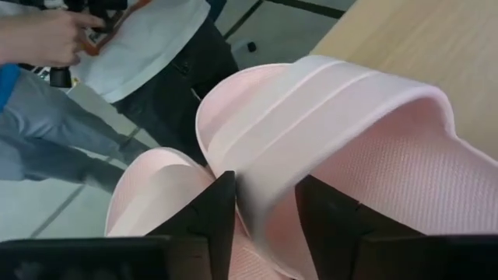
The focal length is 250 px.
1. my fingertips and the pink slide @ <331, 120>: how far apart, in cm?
3.6 cm.
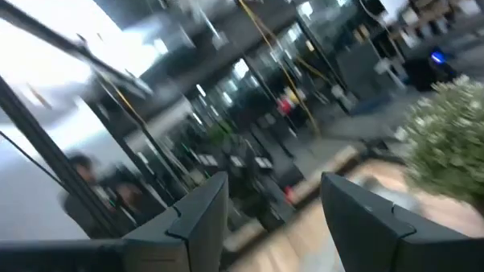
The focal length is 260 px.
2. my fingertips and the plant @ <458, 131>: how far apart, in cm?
30.9 cm.
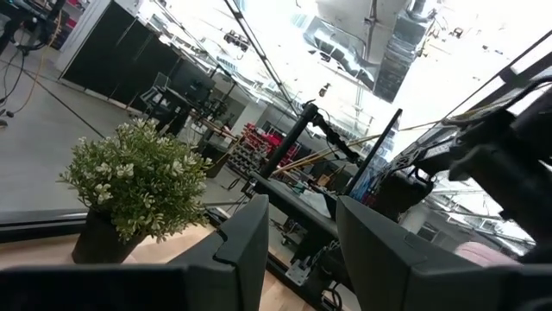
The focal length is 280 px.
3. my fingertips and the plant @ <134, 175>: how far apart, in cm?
30.9 cm.
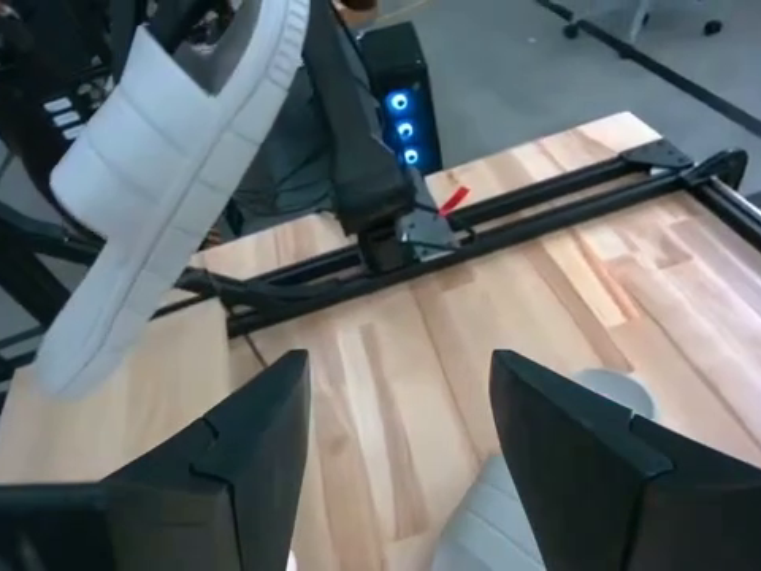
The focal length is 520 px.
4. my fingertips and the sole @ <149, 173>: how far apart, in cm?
14.9 cm.
